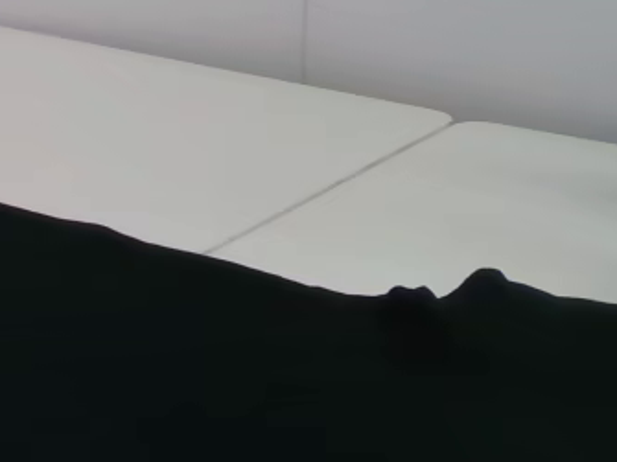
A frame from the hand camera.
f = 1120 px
Of the surface at (148,181) and the surface at (113,293), the one with the larger depth is the surface at (148,181).
In camera coordinates, the surface at (220,284) has a depth of fifty-eight centimetres.
From the camera's viewpoint, the farther of the surface at (466,293) and the surface at (186,105) is the surface at (186,105).
The surface at (186,105) and the surface at (124,116) sit about six centimetres from each other.
The distance from the camera to the surface at (124,116) is eighty-six centimetres.
In camera coordinates, the surface at (63,91) has a depth of ninety-two centimetres.
The segment joining the surface at (113,293) and the surface at (148,181) has a length of eighteen centimetres.
